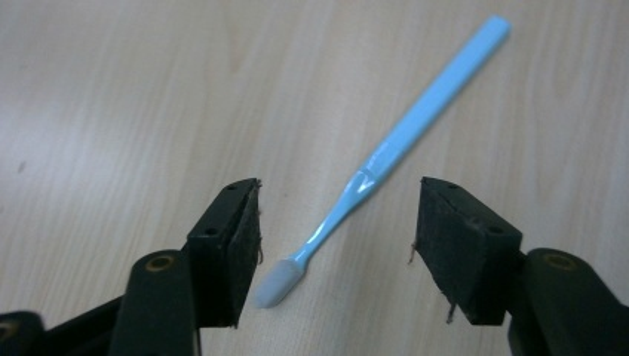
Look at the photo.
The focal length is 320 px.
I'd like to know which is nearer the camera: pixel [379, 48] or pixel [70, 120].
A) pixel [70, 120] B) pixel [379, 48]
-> B) pixel [379, 48]
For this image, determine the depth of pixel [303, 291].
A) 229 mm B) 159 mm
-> B) 159 mm
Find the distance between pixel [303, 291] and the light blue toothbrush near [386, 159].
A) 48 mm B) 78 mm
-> B) 78 mm
